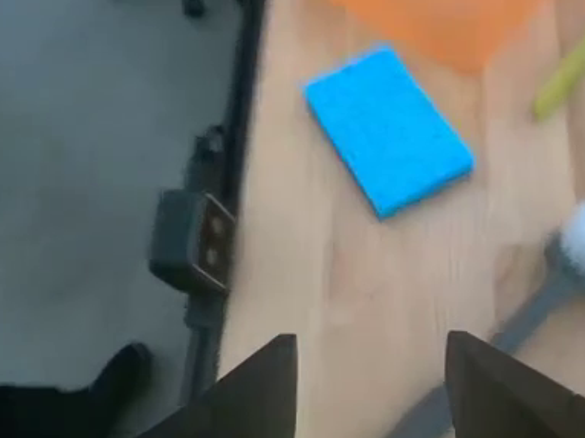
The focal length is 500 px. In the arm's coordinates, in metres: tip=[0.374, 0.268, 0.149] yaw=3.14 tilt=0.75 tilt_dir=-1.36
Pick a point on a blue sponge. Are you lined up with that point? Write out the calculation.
Blue sponge: at (405, 153)
Spot straight below the gripper: (407, 412)
Gap right in the picture ≈ 0.008 m
Gap up in the picture ≈ 0.143 m
Picture right, in the arm's axes = (cos(yaw), sin(yaw)) = (cos(3.14), sin(3.14)) = (-1.000, 0.002)
Picture up, in the arm's axes = (-sin(yaw), cos(yaw)) = (-0.002, -1.000)
Move = gap right × picture right + gap up × picture up = 0.008 × (-1.000, 0.002) + 0.143 × (-0.002, -1.000) = (-0.008, -0.143) m
Target = tip + move = (0.374, 0.268) + (-0.008, -0.143) = (0.366, 0.125) m
Distance to move = √((-0.008)² + (-0.143)²) = 0.143 m
Lined up (within 0.02 m)? 0.143 ≥ 0.02, so no
